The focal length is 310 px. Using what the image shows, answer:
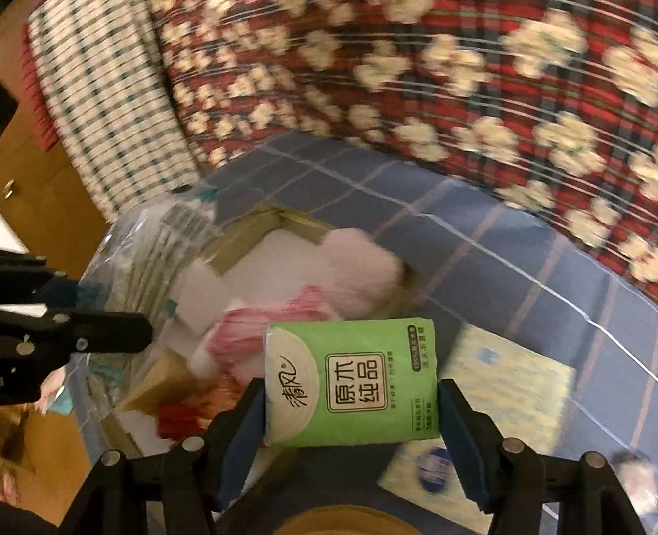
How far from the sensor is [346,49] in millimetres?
337

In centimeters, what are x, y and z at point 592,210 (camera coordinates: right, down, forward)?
(29.9, -7.8, 24.9)

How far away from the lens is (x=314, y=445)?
0.097 metres

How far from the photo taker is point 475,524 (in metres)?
0.109

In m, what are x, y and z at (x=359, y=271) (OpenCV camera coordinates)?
(0.024, 0.003, 0.239)

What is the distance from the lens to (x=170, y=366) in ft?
0.694

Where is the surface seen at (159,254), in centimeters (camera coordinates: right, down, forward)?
(-7.9, -0.8, 12.7)

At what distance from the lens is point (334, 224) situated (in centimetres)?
36.9

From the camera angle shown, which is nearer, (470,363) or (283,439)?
(283,439)

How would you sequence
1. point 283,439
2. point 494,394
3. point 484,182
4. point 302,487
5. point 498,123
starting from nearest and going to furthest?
1. point 283,439
2. point 494,394
3. point 302,487
4. point 498,123
5. point 484,182

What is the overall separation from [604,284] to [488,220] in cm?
17.0

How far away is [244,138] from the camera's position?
29.71 inches

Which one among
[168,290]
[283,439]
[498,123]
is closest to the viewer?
[283,439]

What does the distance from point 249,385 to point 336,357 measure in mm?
35

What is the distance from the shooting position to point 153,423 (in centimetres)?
22.8

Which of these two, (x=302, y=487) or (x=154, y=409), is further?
(x=154, y=409)

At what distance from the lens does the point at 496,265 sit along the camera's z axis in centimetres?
29.0

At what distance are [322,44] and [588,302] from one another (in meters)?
0.475

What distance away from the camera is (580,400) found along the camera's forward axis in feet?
0.588

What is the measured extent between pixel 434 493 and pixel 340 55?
484 mm

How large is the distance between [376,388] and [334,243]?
16.9cm

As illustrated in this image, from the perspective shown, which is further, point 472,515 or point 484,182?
point 484,182

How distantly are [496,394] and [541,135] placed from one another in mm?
268
